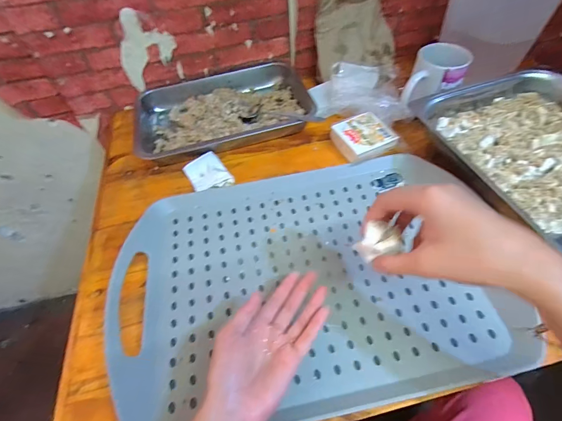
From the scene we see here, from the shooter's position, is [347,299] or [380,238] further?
[347,299]

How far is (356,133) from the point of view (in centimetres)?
48.7

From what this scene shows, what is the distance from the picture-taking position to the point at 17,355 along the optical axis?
1.106 metres

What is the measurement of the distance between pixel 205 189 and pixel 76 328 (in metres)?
0.236

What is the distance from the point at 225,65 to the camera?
23.96 inches

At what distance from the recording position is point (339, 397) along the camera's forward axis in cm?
29.9

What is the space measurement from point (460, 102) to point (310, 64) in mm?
305

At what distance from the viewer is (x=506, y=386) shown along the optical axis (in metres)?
0.507

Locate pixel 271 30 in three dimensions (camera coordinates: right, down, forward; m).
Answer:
(-0.017, -0.339, 0.578)

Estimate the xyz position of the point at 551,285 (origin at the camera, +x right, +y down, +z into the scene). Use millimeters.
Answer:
(167, 46, 190)

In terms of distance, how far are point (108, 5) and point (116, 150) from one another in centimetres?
22.6

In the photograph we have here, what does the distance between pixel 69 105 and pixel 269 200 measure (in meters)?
0.459

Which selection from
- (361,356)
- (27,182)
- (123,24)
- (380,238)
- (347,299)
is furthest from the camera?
(27,182)

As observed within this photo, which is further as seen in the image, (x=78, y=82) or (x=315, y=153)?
(x=78, y=82)

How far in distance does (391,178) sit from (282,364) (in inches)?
12.05

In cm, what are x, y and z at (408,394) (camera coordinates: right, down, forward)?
(12.4, 17.9, 29.8)

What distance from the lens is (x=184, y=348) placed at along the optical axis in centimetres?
33.4

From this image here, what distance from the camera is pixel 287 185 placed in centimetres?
47.0

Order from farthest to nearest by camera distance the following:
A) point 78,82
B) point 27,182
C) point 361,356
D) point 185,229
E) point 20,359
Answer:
1. point 20,359
2. point 27,182
3. point 78,82
4. point 185,229
5. point 361,356

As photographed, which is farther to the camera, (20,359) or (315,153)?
(20,359)

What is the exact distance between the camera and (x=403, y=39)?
649 mm

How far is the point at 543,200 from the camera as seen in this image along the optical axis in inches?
14.71

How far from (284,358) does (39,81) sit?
66.7 centimetres
